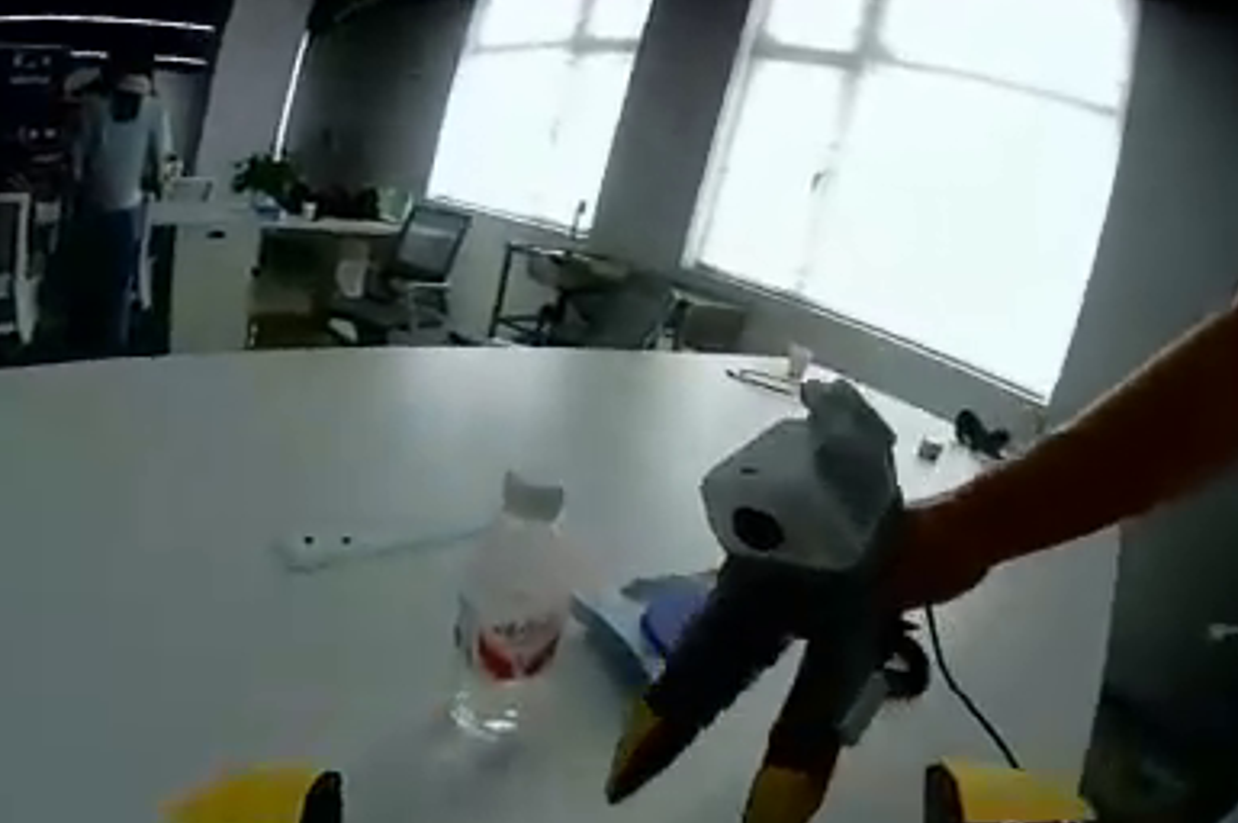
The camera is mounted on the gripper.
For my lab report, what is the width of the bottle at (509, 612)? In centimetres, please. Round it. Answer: 6 centimetres.
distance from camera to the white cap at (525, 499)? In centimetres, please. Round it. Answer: 34 centimetres.
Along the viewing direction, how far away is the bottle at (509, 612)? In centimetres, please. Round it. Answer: 34 centimetres.
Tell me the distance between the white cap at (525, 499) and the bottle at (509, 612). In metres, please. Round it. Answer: 0.06 metres.
